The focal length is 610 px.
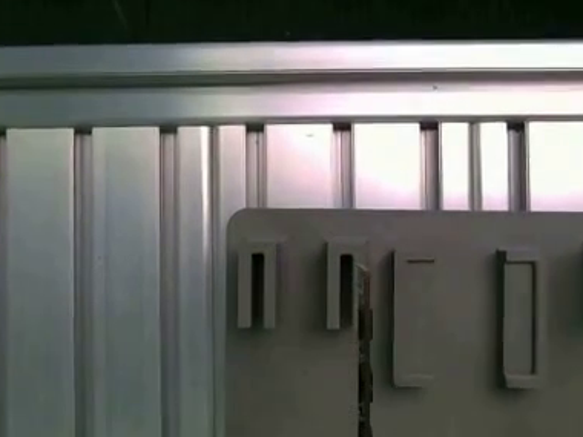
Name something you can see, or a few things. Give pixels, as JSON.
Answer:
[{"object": "ram", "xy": [362, 342]}]

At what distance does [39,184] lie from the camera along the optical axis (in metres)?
0.283

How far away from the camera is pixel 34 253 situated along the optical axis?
28.2 cm

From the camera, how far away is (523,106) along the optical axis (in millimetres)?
273

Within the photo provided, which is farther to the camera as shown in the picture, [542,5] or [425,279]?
[542,5]

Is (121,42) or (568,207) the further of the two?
(121,42)

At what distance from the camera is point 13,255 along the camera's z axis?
282mm

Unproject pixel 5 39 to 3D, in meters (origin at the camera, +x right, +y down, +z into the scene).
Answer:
(-0.496, -0.312, 1.079)

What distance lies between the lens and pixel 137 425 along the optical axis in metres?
0.276

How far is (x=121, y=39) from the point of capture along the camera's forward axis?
3.507 feet

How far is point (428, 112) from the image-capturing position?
275mm

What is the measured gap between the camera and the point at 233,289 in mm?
271

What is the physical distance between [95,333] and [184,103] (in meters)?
0.112

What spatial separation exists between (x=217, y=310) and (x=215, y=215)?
4.3 cm

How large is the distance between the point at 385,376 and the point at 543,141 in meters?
0.128

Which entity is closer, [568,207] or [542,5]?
[568,207]

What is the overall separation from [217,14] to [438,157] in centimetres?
86.6

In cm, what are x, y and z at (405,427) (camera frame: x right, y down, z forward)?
(5.0, 9.1, 26.3)
